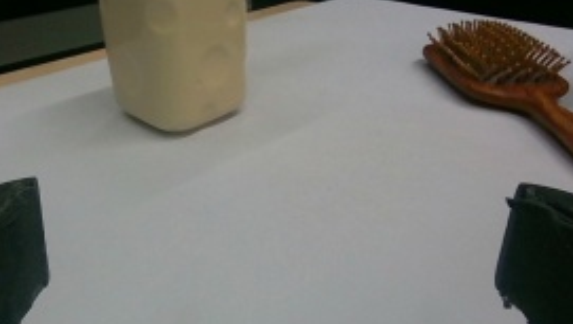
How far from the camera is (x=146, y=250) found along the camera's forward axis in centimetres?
22.2

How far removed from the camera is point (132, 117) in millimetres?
353

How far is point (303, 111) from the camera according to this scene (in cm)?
37.2

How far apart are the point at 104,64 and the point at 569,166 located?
409 mm

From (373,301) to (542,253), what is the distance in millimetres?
126

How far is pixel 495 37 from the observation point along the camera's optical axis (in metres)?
0.44

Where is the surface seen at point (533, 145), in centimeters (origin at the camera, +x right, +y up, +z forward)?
(16.6, 1.1, 33.5)

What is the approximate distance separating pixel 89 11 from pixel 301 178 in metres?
1.77

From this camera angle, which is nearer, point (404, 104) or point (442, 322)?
point (442, 322)

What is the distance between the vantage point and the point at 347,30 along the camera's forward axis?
0.57m

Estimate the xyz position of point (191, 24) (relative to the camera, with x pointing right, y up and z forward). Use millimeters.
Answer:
(-61, 87, 288)

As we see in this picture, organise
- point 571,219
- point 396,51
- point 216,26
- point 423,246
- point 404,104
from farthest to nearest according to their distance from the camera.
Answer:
point 396,51
point 404,104
point 216,26
point 423,246
point 571,219

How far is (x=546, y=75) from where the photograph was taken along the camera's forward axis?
0.39m

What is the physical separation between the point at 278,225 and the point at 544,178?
16.8cm

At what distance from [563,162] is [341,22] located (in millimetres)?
358

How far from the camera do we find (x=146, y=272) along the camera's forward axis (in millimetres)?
209

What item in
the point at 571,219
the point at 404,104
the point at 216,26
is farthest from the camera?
the point at 404,104

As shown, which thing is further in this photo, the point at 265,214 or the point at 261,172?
the point at 261,172

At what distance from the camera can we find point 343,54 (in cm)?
49.6

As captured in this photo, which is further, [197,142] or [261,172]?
[197,142]

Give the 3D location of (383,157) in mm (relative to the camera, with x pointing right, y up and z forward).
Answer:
(63, 2, 312)

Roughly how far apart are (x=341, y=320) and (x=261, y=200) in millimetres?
92

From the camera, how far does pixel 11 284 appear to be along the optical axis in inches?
2.82
